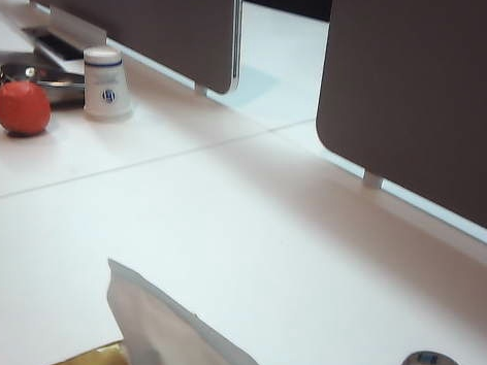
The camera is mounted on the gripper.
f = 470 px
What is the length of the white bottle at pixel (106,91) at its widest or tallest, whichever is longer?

Around 4.1 inches, longest side.

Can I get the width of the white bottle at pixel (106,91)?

Maybe 2.4 inches.

